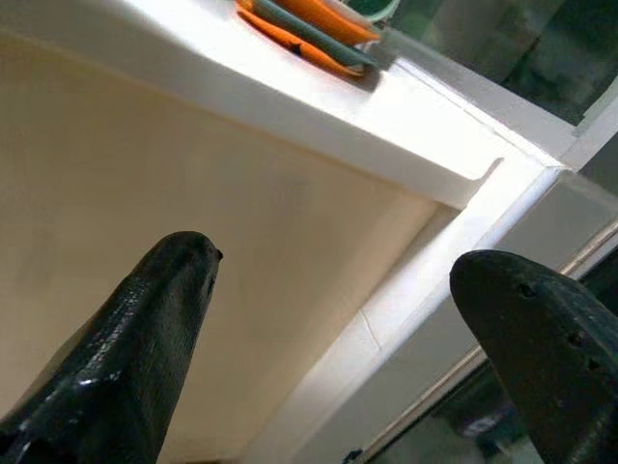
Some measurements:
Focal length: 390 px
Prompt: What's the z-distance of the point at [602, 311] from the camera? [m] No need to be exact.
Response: 0.07 m.

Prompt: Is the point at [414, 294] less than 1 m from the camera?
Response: Yes.

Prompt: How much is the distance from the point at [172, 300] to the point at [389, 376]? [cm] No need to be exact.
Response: 50 cm.

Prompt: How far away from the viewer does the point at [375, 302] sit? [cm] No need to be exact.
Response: 51 cm.

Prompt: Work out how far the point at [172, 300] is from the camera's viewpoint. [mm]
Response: 74 mm.

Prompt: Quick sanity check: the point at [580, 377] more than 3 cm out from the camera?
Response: Yes.

